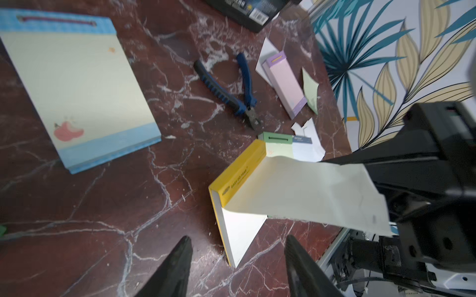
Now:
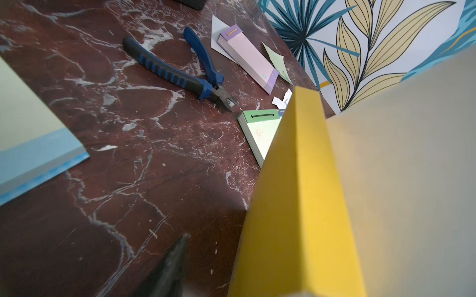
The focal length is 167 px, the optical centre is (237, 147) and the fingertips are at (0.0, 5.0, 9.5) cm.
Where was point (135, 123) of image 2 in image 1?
[189, 123]
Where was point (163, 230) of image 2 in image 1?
[189, 198]
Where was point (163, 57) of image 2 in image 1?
[217, 75]
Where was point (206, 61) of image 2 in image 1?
[247, 84]
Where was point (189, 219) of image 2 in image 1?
[205, 197]
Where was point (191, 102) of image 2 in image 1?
[227, 115]
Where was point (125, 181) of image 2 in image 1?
[175, 161]
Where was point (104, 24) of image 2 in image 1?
[185, 45]
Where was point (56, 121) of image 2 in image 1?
[151, 114]
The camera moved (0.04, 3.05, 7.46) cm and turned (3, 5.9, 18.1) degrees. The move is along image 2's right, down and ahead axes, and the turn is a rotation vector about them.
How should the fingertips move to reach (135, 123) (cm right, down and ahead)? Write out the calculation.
Same point in image 1: (189, 123)
Lens distortion: small
Without the rotation = (189, 123) rotated by (-3, -5.9, -18.1) degrees = (166, 150)
Shift in x = 166 − 135 = 31 px
Pixels from centre = 166 − 237 = -71 px
Depth = (focal length × move right − pixels from centre × move ahead) / shift = (167 × 0.04 − (-71) × 7.46) / 31 = (6.68 − (-529.66)) / 31 = 536.34 / 31 = 17.3 cm
Right of the camera = (x − centre x) × depth / focal length = (135 − 237) × 17.3 / 167 = -10.6 cm
Down from the camera = (y − centre y) × depth / focal length = (123 − 147) × 17.3 / 167 = -2.5 cm
Offset = (right, down, depth) − fingertips = (-10.6, -2.5, 17.3) − (0.0, 5.0, 9.5) = (-10.6, -7.5, 7.8) cm
Between the fingers? no
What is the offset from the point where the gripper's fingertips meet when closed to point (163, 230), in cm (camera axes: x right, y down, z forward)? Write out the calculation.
Same point in image 1: (189, 198)
Lens distortion: small
Without the rotation = (189, 198) rotated by (-3, -5.9, -18.1) degrees = (190, 225)
Shift in x = 190 − 163 = 27 px
Pixels from centre = 190 − 237 = -47 px
Depth = (focal length × move right − pixels from centre × move ahead) / shift = (167 × 0.04 − (-47) × 7.46) / 27 = (6.68 − (-350.62)) / 27 = 357.3 / 27 = 13.2 cm
Right of the camera ≈ -5.9 cm
Down from the camera ≈ 6.2 cm
Offset = (right, down, depth) − fingertips = (-5.9, 6.2, 13.2) − (0.0, 5.0, 9.5) = (-5.9, 1.2, 3.7) cm
Between the fingers? no
